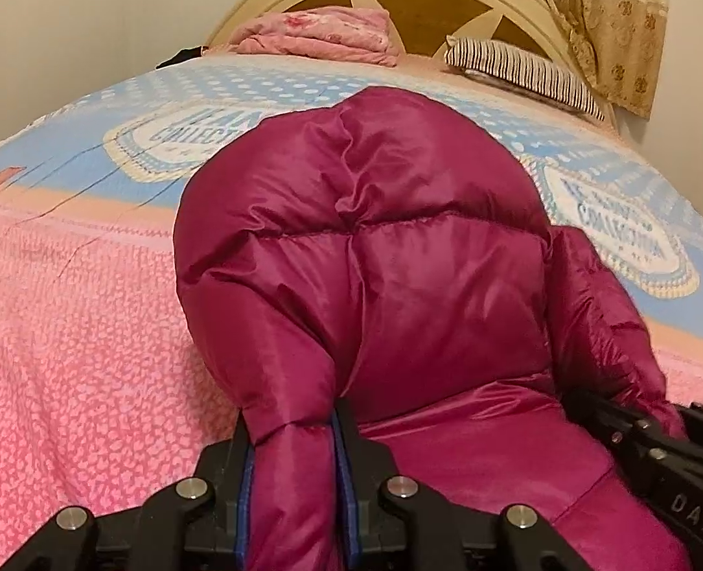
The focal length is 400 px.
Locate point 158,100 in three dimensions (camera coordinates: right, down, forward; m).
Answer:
(-0.343, -0.352, 0.621)

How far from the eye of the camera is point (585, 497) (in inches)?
3.89

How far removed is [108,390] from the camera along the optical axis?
17.5cm

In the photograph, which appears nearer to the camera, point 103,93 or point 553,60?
point 103,93

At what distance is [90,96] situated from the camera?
67.4 cm

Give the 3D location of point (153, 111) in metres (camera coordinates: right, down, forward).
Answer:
(-0.318, -0.299, 0.563)

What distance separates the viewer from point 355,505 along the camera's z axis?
0.07m

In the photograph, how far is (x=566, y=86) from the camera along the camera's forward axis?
3.919 feet

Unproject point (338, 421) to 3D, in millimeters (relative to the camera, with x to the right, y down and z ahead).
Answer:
(-3, 35, 99)

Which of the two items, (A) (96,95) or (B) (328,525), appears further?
(A) (96,95)

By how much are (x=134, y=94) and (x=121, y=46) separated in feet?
4.65

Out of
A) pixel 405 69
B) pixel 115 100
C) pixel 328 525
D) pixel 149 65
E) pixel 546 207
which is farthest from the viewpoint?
pixel 149 65

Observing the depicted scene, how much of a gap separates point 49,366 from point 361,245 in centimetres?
18.8

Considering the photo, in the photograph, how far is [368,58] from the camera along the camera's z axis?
45.55 inches

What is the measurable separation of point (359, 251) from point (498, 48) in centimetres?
152.1

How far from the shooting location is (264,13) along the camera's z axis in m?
1.48

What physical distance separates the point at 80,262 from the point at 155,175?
0.525 ft

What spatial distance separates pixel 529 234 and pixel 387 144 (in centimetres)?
6.9

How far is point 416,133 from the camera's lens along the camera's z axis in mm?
143

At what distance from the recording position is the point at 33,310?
0.662 feet

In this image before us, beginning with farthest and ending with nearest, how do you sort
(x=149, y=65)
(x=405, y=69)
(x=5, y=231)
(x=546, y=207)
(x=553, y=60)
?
(x=149, y=65), (x=553, y=60), (x=405, y=69), (x=546, y=207), (x=5, y=231)

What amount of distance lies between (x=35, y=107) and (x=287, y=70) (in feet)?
3.87
